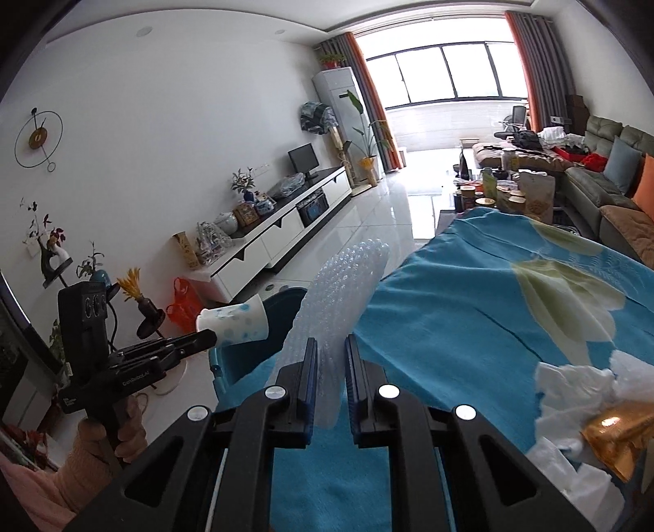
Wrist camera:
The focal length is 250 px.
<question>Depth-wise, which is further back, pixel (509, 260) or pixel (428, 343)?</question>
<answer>pixel (509, 260)</answer>
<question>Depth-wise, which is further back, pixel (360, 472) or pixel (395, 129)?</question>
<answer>pixel (395, 129)</answer>
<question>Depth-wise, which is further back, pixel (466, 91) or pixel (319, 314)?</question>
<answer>pixel (466, 91)</answer>
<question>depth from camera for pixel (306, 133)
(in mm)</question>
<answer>2573 millimeters</answer>
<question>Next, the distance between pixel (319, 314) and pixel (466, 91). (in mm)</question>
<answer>4797 millimeters</answer>
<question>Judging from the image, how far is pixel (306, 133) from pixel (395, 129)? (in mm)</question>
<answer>2129 millimeters</answer>
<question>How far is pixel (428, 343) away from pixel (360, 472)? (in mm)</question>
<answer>115 millimeters</answer>
